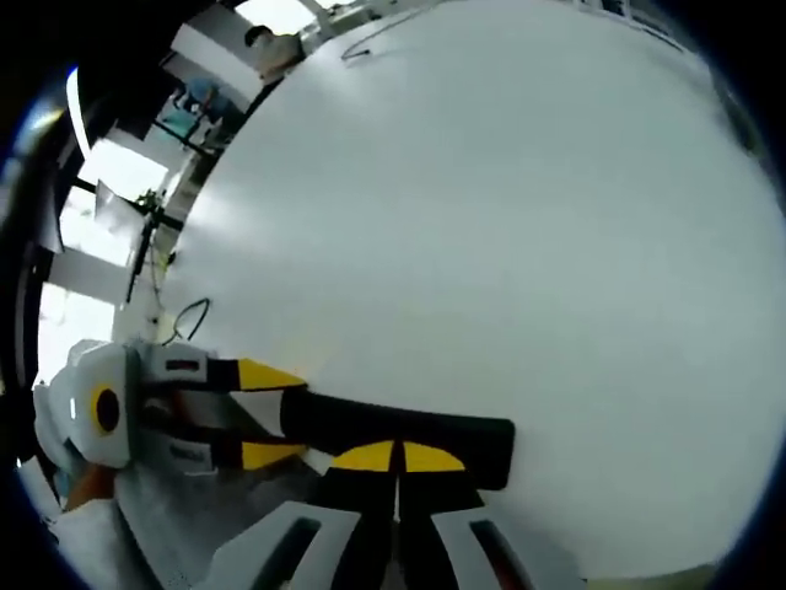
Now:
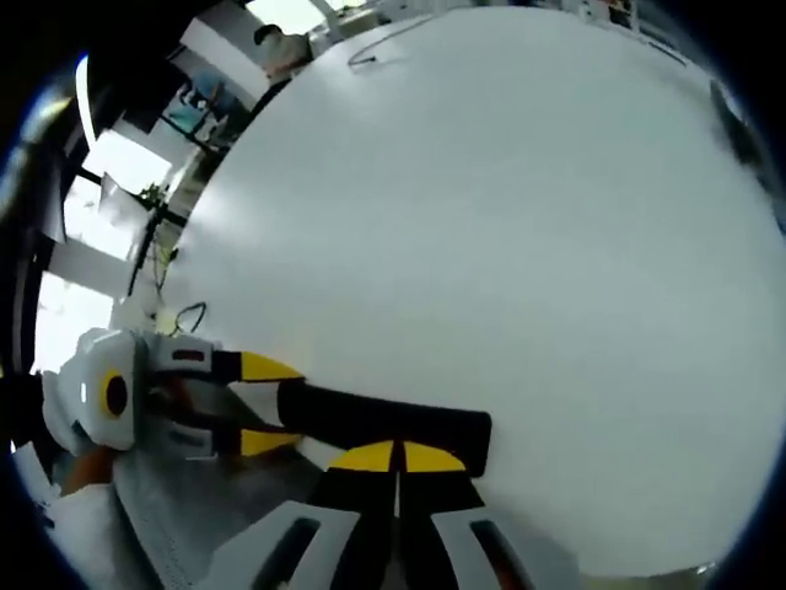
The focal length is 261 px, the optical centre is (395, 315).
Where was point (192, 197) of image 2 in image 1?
[188, 200]
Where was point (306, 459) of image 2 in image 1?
[312, 470]
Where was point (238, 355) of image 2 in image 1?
[235, 363]
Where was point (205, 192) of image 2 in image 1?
[201, 194]
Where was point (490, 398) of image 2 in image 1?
[502, 402]
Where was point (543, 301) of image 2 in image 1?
[560, 298]
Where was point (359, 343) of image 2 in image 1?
[364, 347]
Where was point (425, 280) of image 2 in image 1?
[434, 278]
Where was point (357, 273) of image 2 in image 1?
[360, 272]
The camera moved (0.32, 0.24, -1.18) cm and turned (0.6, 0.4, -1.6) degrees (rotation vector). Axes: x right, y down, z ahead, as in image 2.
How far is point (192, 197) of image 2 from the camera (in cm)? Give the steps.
In image 1: (188, 200)
Lens distortion: too large to triangulate
Estimated depth ~ 147.3 cm
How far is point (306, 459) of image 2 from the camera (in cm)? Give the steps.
In image 1: (312, 470)
Lens distortion: too large to triangulate
Estimated depth ~ 17.1 cm
